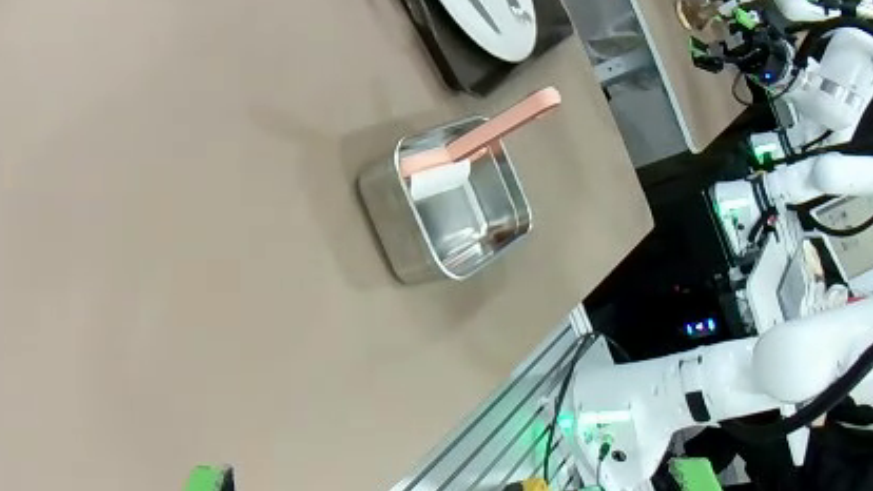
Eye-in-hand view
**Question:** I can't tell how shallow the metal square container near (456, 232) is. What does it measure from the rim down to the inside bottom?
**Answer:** roughly 0.05 meters

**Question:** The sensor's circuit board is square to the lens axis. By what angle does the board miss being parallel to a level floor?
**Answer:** roughly 55 degrees

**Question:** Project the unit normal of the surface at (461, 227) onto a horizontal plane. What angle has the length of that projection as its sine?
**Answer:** roughly 3 degrees

